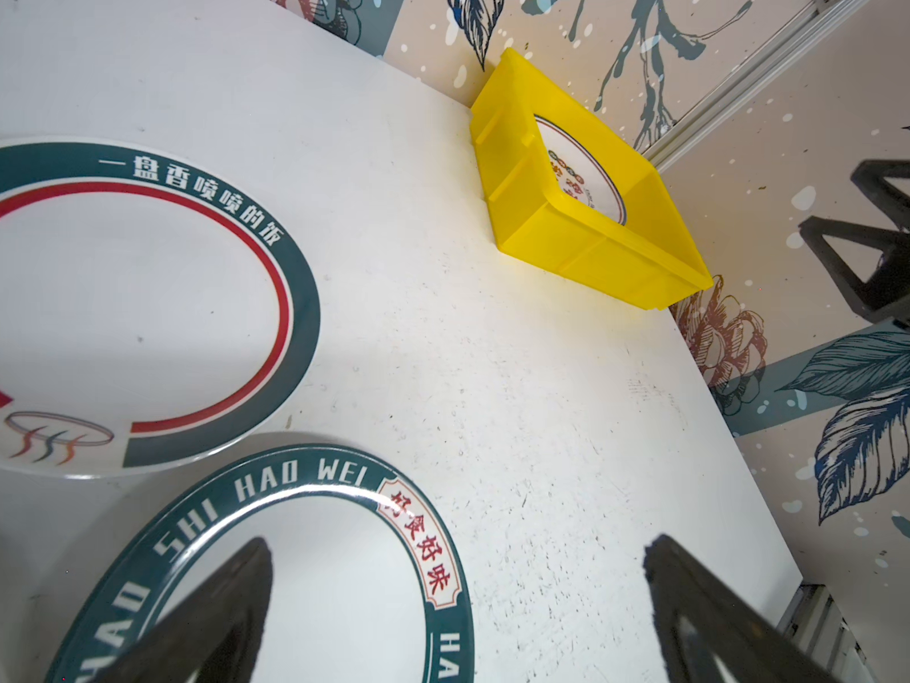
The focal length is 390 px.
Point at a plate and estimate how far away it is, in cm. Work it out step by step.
Pixel: (115, 294)
Edge pixels: (115, 144), (115, 474)
Apparent size = 474 - 144 = 330 px
True size ≈ 17.6 cm
Depth = focal length · true size / apparent size = 390 · 17.6 / 330 = 20.8 cm
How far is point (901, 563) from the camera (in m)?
0.52
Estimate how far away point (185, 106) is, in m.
0.28
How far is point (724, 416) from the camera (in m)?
0.69
